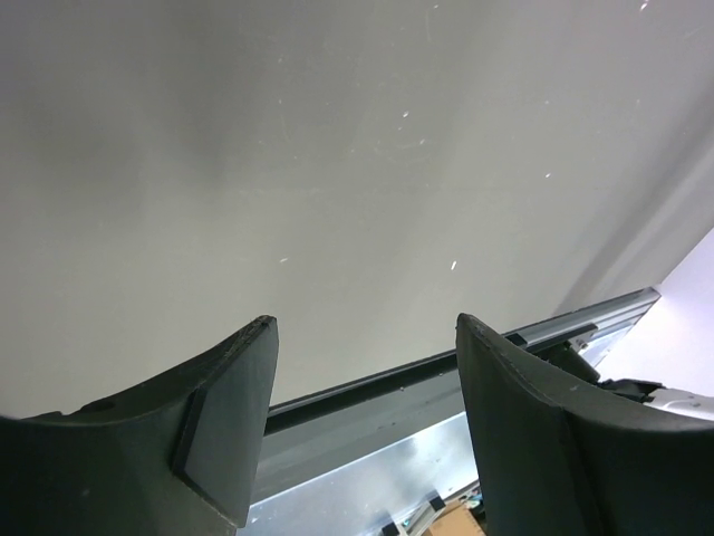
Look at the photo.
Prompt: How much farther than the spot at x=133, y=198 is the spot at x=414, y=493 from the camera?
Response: 596 millimetres

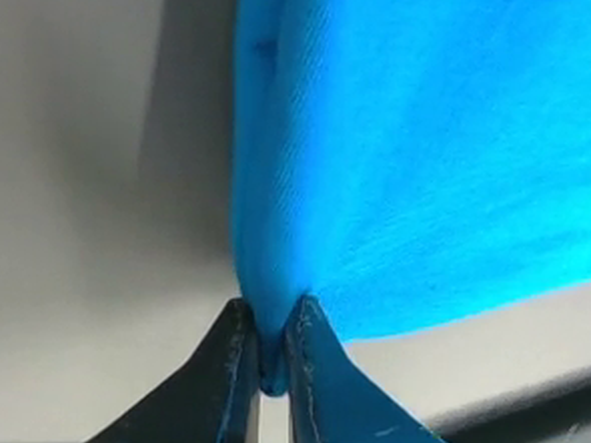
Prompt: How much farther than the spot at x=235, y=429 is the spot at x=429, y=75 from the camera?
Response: 50 millimetres

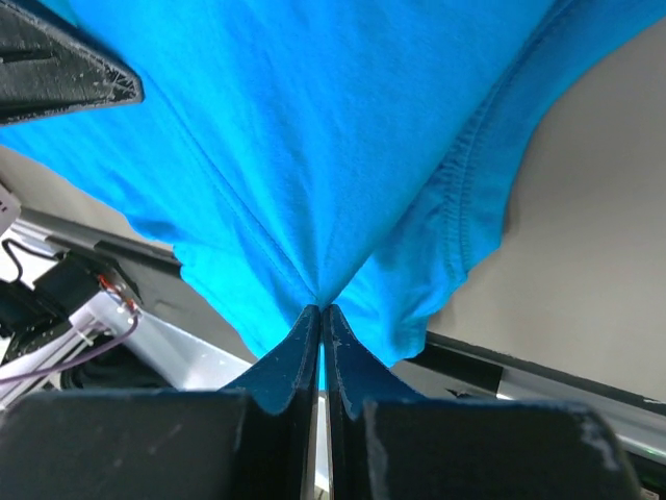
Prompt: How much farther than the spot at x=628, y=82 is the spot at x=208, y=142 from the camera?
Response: 96 millimetres

